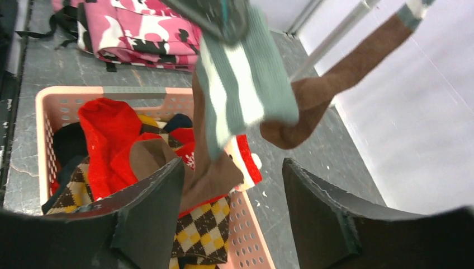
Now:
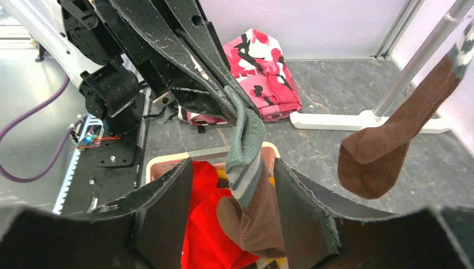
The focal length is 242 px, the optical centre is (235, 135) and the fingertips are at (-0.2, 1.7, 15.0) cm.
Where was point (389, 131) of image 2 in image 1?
[331, 80]
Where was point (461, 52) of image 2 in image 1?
[422, 6]
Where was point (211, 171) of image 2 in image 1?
[131, 115]
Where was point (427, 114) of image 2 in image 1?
[374, 63]
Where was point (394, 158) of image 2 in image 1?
[318, 111]
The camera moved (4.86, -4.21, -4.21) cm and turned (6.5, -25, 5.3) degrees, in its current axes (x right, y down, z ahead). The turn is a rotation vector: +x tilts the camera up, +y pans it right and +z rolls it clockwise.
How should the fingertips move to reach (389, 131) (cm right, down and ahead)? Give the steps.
Same point in image 1: (331, 80)
Lens distortion: small
With the camera's turn undone = (331, 80) rotated by (-6.5, 25, -5.3) degrees = (479, 78)
Disparity in x = 479 - 389 = 90 px
Pixels from centre = 479 - 235 = 244 px
Depth = (focal length * move right - pixels from centre * move ahead) / disparity = (242 * 4.86 - 244 * (-4.21)) / 90 = (1176.12 - (-1027.24)) / 90 = 2203.36 / 90 = 24.5 cm
Right of the camera ~ 15.7 cm
Down from the camera ~ -0.3 cm
From the fingertips = (right, down, depth) - fingertips = (15.7, -0.3, 24.5) - (-0.2, 1.7, 15.0) = (15.9, -2.0, 9.5) cm
Would the fingertips close on that exact spot? no
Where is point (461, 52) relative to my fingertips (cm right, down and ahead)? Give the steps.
Same point in image 1: (422, 6)
Lens distortion: small
With the camera's turn undone = (422, 6) rotated by (-6.5, 25, -5.3) degrees = (642, -61)
Disparity in x = 642 - 461 = 181 px
Pixels from centre = 642 - 235 = 407 px
Depth = (focal length * move right - pixels from centre * move ahead) / disparity = (242 * 4.86 - 407 * (-4.21)) / 181 = (1176.12 - (-1713.47)) / 181 = 2889.59 / 181 = 16.0 cm
Right of the camera = (x - centre x) * depth / focal length = (461 - 235) * 16.0 / 242 = 14.9 cm
Down from the camera = (y - centre y) * depth / focal length = (52 - 135) * 16.0 / 242 = -5.5 cm
From the fingertips = (right, down, depth) - fingertips = (14.9, -5.5, 16.0) - (-0.2, 1.7, 15.0) = (15.1, -7.2, 1.0) cm
Would the fingertips close on that exact spot? no
